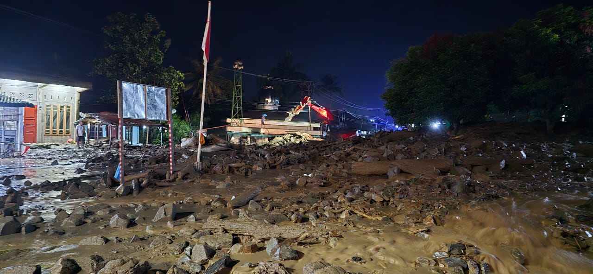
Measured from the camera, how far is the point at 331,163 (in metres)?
10.8

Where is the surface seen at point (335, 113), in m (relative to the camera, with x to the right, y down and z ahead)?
(6.44, -3.81, 48.84)

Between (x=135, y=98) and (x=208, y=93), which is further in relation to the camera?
(x=208, y=93)

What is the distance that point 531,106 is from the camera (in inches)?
529

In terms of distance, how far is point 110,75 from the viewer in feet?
74.9

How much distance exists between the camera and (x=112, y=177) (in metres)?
7.46

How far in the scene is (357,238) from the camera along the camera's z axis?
389 centimetres

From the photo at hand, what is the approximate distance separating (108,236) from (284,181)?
4.37m

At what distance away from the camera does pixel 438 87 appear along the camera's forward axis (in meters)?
13.8

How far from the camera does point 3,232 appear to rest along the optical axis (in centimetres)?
397

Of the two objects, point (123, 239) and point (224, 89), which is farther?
point (224, 89)

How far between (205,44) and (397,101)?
11653 mm

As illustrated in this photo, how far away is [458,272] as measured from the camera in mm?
2941

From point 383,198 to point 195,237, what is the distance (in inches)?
138

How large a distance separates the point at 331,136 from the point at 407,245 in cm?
2948

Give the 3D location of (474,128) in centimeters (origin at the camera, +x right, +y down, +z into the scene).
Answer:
(876, -41, 1460)

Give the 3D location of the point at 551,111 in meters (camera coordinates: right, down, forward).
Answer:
(10.62, -1.08, 12.34)

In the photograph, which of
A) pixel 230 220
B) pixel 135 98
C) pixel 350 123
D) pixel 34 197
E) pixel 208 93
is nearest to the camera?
pixel 230 220

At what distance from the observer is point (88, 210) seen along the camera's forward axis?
16.7ft

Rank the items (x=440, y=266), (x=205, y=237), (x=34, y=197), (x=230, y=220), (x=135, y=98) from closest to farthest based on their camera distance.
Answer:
(x=440, y=266), (x=205, y=237), (x=230, y=220), (x=34, y=197), (x=135, y=98)

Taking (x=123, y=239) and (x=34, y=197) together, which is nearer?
(x=123, y=239)

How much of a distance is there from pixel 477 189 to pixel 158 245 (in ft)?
20.0

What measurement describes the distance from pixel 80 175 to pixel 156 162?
3.08m
